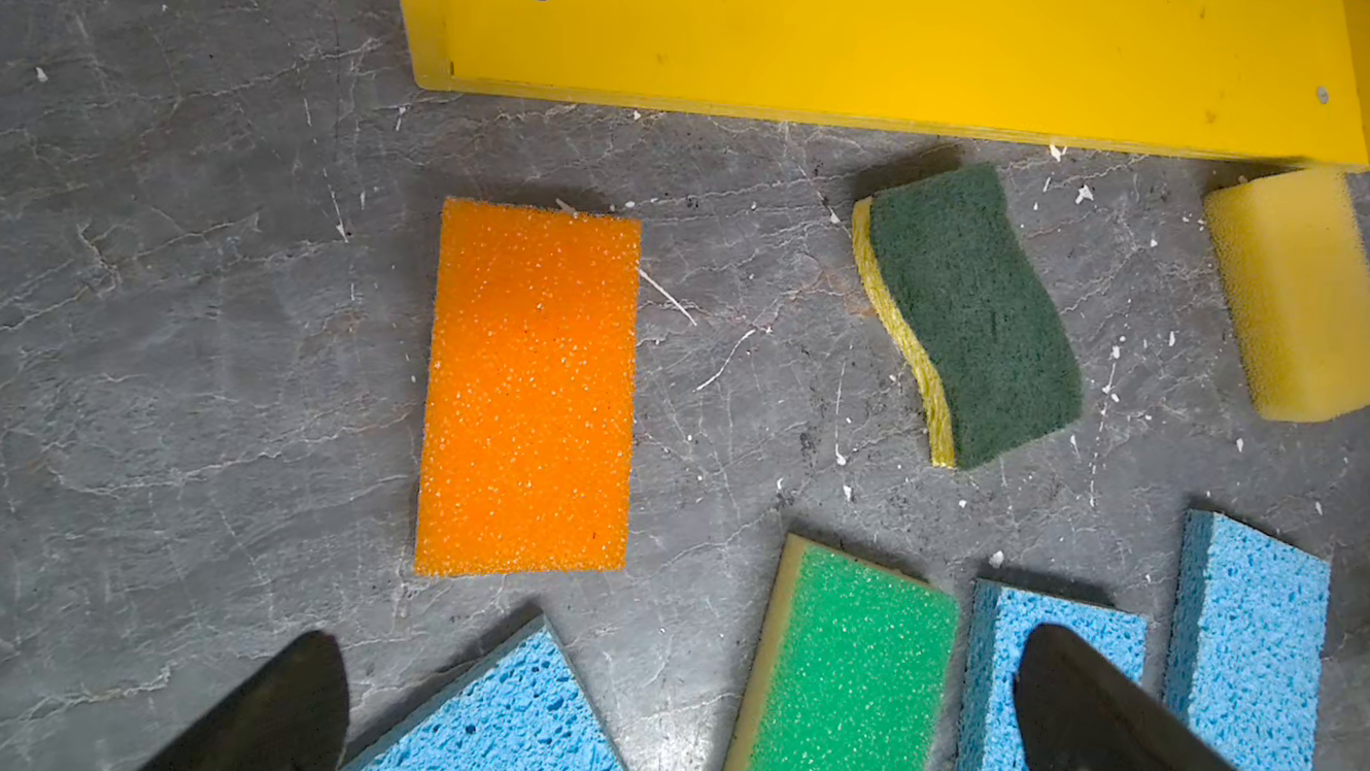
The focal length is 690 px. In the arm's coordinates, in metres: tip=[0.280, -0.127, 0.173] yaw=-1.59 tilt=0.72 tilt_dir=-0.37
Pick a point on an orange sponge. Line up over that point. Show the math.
Orange sponge: pixel (523, 503)
Going straight down, the gripper lands at: (561, 535)
Error right in the picture ≈ -0.012 m
Error up in the picture ≈ 0.010 m
Picture right, in the arm's axes = (cos(yaw), sin(yaw)) = (cos(-1.59), sin(-1.59)) = (-0.019, -1.000)
Picture up, in the arm's axes = (-sin(yaw), cos(yaw)) = (1.000, -0.019)
Move = error right × picture right + error up × picture up = -0.012 × (-0.019, -1.000) + 0.010 × (1.000, -0.019) = (0.010, 0.012) m
New position = tip + move = (0.280, -0.127) + (0.010, 0.012) = (0.290, -0.115) m
Length of the move = √(0.010² + 0.012²) = 0.016 m
Lined up before the move (within 0.02 m)? 0.016 < 0.02, so yes
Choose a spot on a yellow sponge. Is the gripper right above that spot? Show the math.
Yellow sponge: pixel (1306, 314)
Going straight down, the gripper lands at: (561, 535)
Error right in the picture ≈ 0.351 m
Error up in the picture ≈ 0.083 m
Picture right, in the arm's axes = (cos(yaw), sin(yaw)) = (cos(-1.59), sin(-1.59)) = (-0.019, -1.000)
Picture up, in the arm's axes = (-sin(yaw), cos(yaw)) = (1.000, -0.019)
Move = error right × picture right + error up × picture up = 0.351 × (-0.019, -1.000) + 0.083 × (1.000, -0.019) = (0.076, -0.353) m
New position = tip + move = (0.280, -0.127) + (0.076, -0.353) = (0.356, -0.480) m
Length of the move = √(0.076² + (-0.353)²) = 0.361 m
Lined up (within 0.02 m)? 0.361 ≥ 0.02, so no
